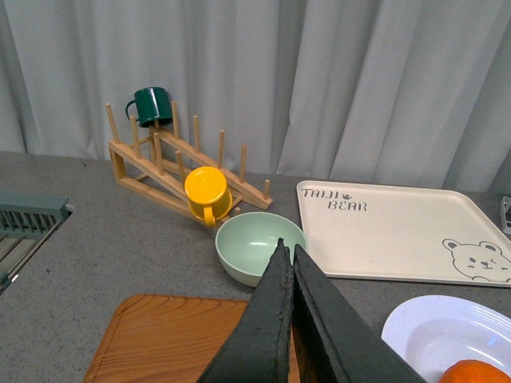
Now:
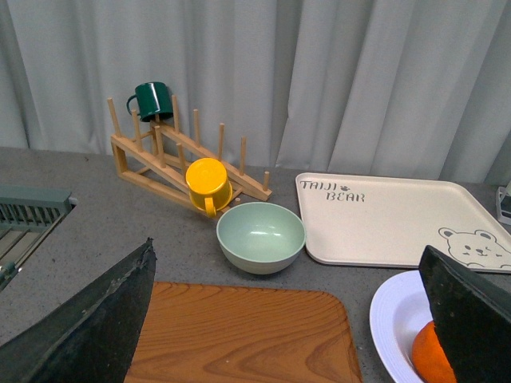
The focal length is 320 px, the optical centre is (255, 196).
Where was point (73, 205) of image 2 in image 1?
[70, 212]
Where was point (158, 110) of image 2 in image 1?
[157, 116]
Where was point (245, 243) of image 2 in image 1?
[244, 255]
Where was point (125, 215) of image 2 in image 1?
[123, 224]
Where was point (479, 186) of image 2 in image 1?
[483, 195]
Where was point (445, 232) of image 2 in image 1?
[449, 243]
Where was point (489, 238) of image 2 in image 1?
[494, 250]
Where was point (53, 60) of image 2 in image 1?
[52, 64]
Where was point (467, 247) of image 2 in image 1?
[472, 260]
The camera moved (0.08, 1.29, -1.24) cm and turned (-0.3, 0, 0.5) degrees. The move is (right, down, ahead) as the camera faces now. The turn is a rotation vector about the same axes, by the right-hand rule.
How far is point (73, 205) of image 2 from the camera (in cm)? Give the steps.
Match in image 1: (70, 212)
Lens distortion: small
Without the rotation = (70, 212) rotated by (0.3, 0, -0.5) degrees = (70, 212)
Shift in y = 212 - 205 = 7 px, too small to triangulate
Depth by eye ≈ 61.6 cm
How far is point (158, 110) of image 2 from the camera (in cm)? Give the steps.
Match in image 1: (157, 116)
Lens distortion: small
Without the rotation = (157, 116) rotated by (0.3, 0, -0.5) degrees = (156, 115)
Shift in y = 115 - 110 = 5 px, too small to triangulate
Depth by eye ≈ 65.9 cm
